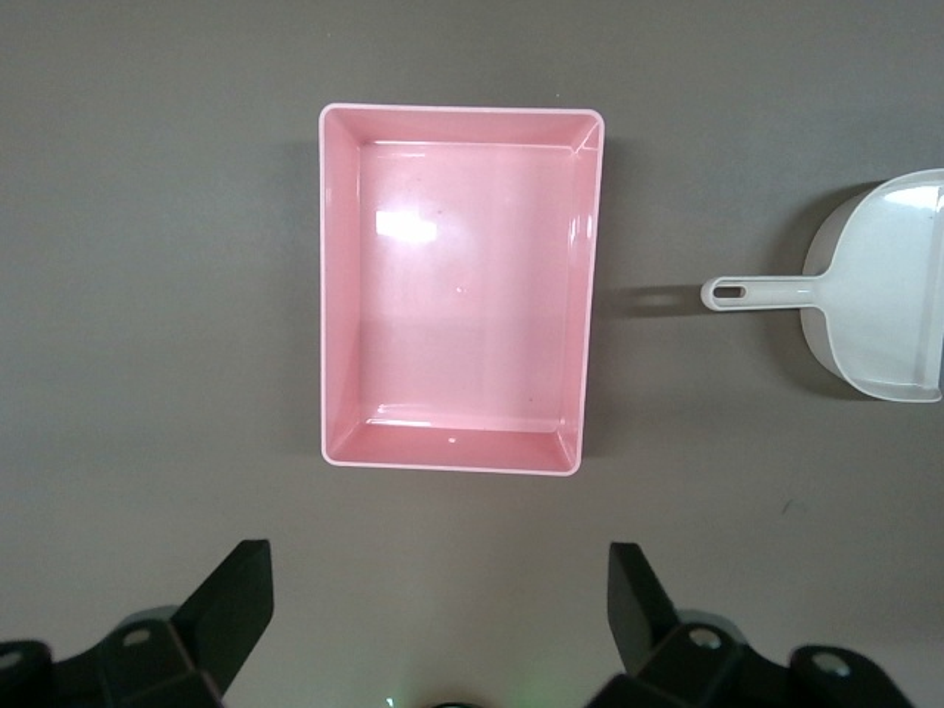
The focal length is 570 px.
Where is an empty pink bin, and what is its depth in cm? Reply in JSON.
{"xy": [457, 286], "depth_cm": 60.5}
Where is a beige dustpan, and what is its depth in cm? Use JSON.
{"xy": [887, 286], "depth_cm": 59.1}
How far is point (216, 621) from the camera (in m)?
0.119
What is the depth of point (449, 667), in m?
0.674
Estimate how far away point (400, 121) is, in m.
0.519
